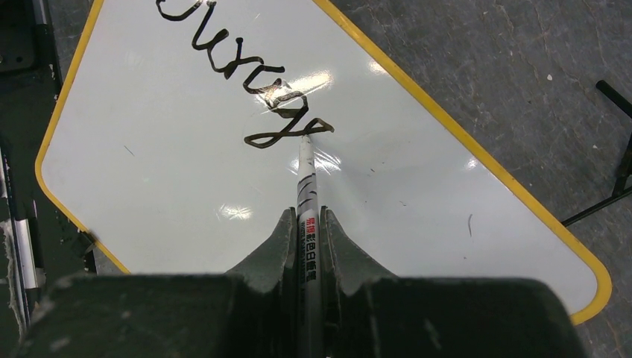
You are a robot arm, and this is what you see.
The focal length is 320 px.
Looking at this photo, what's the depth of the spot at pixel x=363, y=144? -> 18.2 centimeters
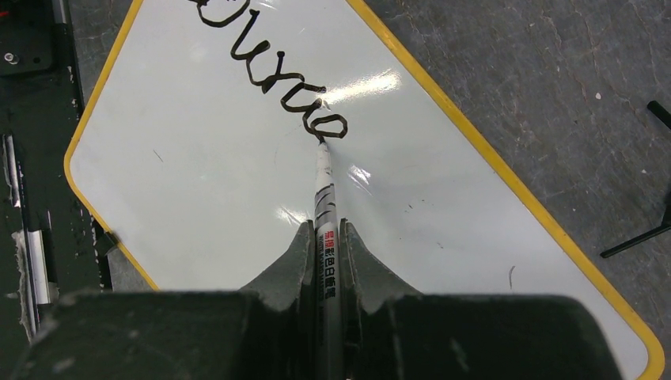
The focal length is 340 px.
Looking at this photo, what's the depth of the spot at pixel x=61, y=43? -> 34.8 centimeters
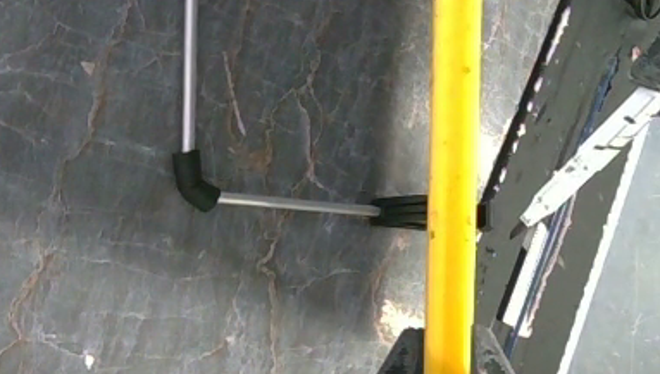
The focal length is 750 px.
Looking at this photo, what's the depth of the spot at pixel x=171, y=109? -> 30.7 centimeters
